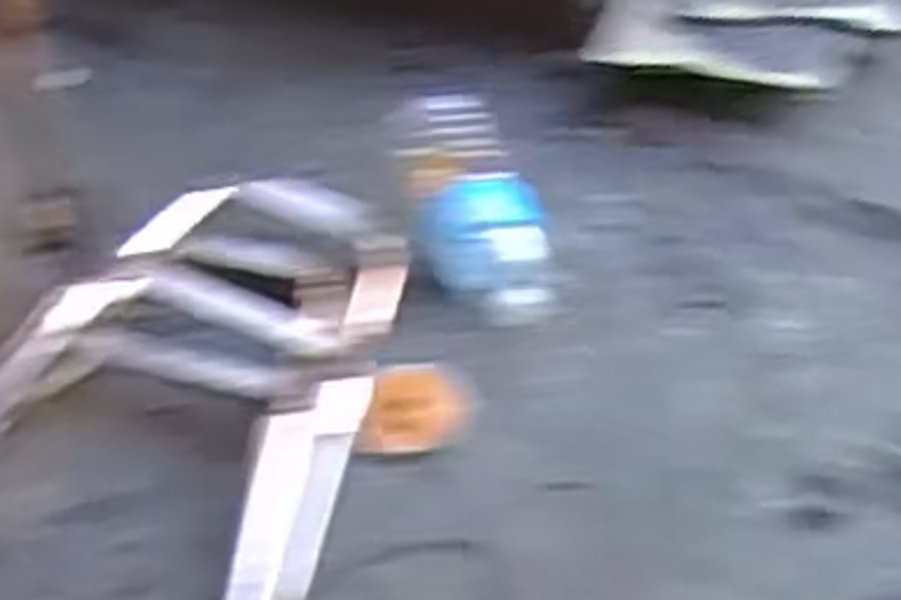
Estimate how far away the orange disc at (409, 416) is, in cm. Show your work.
Edges: (367, 411), (475, 410)
Actual size ≈ 8.7 cm
Size in the image = √((475 - 367)² + (411 - 410)²) = 108 px
Focal length ≈ 1410 px
Depth = focal length × actual size / size in the image = 1410 × 8.7 / 108 = 113.6 cm
